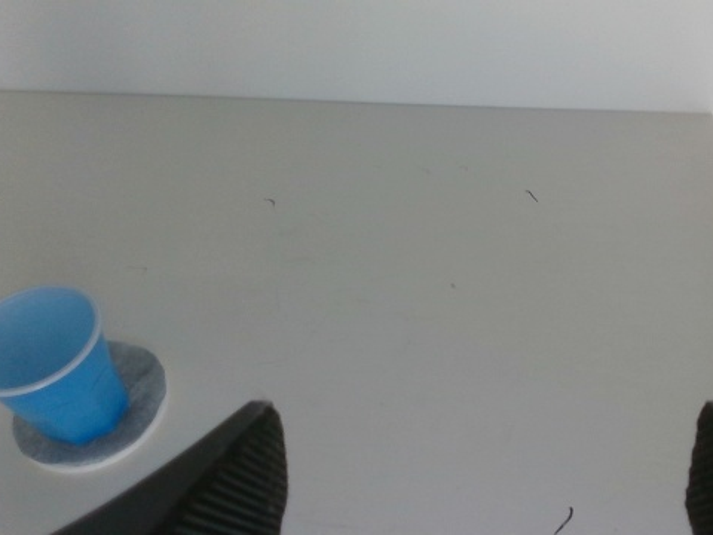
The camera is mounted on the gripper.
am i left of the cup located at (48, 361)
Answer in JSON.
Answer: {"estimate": false}
